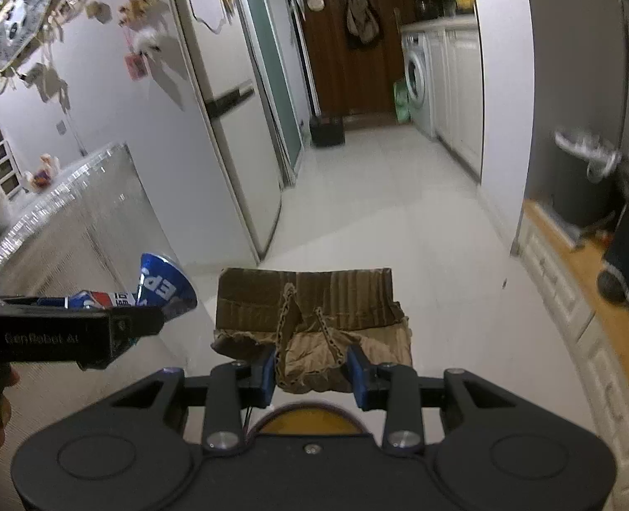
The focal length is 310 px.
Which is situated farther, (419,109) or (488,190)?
(419,109)

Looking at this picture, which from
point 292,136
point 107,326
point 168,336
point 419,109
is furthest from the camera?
point 419,109

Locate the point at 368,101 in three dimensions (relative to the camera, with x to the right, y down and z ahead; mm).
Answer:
(504, -1471, 2664)

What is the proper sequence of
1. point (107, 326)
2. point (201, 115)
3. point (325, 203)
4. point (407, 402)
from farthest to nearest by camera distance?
point (325, 203) → point (201, 115) → point (107, 326) → point (407, 402)

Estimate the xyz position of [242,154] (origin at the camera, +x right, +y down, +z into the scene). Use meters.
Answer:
(-0.280, -0.401, 1.153)

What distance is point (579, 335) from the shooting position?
621mm

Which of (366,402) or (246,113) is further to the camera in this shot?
(246,113)

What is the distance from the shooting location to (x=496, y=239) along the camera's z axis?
114.3 centimetres

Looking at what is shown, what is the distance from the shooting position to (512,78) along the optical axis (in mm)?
779

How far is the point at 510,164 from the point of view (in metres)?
0.975

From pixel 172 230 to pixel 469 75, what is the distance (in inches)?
60.52

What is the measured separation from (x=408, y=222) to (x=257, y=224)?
2.169ft

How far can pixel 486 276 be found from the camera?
100.4 centimetres

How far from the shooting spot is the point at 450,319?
0.897 meters

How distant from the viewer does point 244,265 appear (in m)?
1.289

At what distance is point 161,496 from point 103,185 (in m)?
0.459

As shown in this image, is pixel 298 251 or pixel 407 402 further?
pixel 298 251

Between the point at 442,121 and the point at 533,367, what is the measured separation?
1.662m

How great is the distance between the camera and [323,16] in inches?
85.12

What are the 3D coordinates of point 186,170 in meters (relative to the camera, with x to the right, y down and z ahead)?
(-0.464, -0.313, 1.028)

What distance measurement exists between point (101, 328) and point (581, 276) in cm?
95.7

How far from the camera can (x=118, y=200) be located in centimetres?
40.1

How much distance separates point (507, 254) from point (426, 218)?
0.413 m
